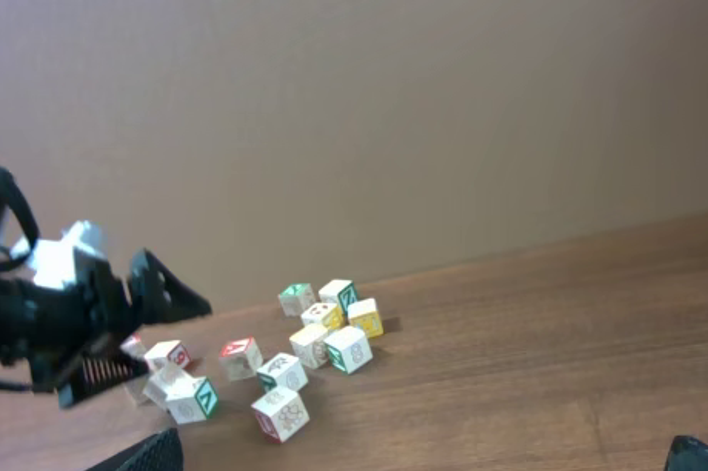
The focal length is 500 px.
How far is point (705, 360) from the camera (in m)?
0.37
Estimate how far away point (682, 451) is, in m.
0.09
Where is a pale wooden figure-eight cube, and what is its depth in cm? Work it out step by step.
Location: (347, 344)
Edges: (340, 329), (356, 368)
Span in pixels = √((356 - 340)² + (368 - 329)²) = 42 px
Actual span ≈ 3.9 cm
Depth = focal length · actual span / span in pixels = 500 · 3.9 / 42 = 46.4 cm
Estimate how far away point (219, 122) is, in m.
0.57
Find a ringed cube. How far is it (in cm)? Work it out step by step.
Location: (240, 359)
Edges: (220, 365), (262, 354)
Span in pixels = √((262 - 220)² + (365 - 354)²) = 43 px
Actual span ≈ 4.1 cm
Depth = focal length · actual span / span in pixels = 500 · 4.1 / 43 = 47.7 cm
